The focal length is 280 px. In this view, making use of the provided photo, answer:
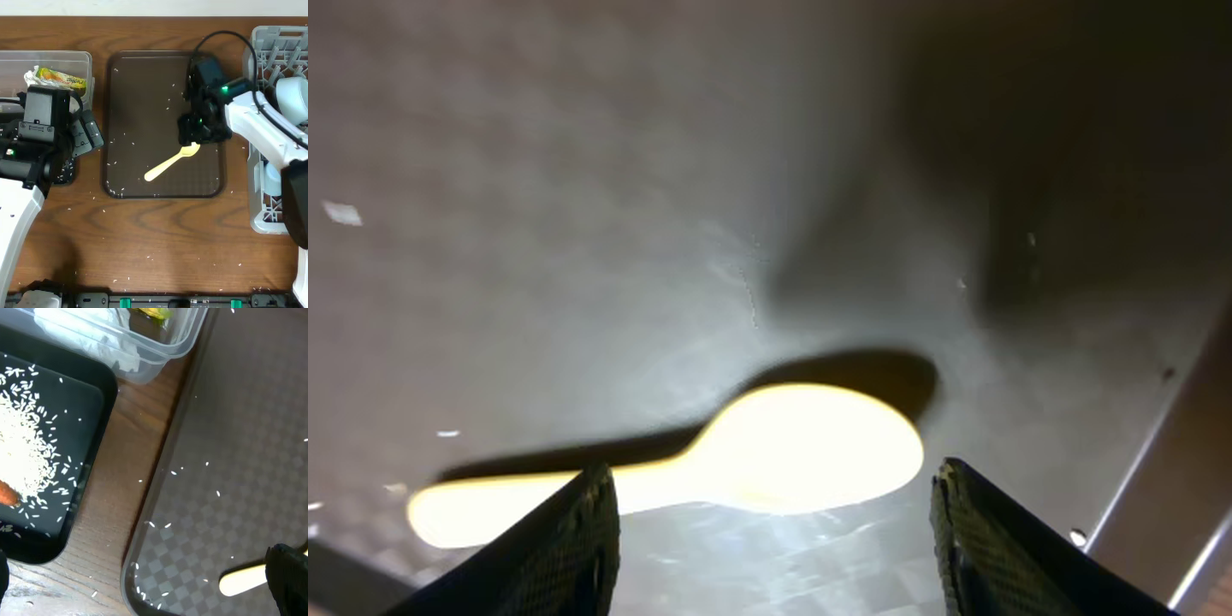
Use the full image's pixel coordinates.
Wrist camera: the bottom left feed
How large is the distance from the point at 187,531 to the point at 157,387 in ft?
0.515

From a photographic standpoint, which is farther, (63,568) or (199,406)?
(199,406)

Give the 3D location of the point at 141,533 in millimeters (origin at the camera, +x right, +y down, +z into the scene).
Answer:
(-13, 73, 284)

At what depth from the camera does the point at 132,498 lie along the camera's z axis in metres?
0.288

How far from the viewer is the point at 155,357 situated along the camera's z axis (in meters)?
0.216

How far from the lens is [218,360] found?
321 millimetres

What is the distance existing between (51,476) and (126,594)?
0.137 m

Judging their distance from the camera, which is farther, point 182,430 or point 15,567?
point 182,430

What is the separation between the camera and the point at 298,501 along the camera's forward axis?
1.076 ft

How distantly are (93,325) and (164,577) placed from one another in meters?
0.242

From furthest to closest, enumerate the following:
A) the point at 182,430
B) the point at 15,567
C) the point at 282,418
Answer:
1. the point at 282,418
2. the point at 182,430
3. the point at 15,567

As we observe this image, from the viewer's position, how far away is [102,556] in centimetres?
27.6

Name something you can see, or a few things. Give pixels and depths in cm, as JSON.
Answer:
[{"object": "black tray", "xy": [90, 402], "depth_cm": 28.3}]

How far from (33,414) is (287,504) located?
0.293 metres

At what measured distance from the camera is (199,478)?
30.3 cm

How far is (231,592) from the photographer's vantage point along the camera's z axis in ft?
0.985

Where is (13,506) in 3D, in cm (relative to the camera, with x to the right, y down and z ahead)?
(-13.5, 4.3, 25.6)

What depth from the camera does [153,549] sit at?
28.5cm
